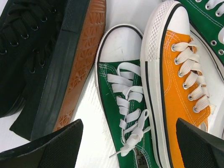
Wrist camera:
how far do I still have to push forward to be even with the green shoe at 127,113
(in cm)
4.7 centimeters.
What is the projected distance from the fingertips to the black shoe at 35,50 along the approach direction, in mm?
112 millimeters.
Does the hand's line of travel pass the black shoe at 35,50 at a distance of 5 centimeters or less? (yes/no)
No.
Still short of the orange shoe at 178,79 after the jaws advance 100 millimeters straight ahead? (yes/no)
No.
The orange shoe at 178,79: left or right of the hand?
Right.
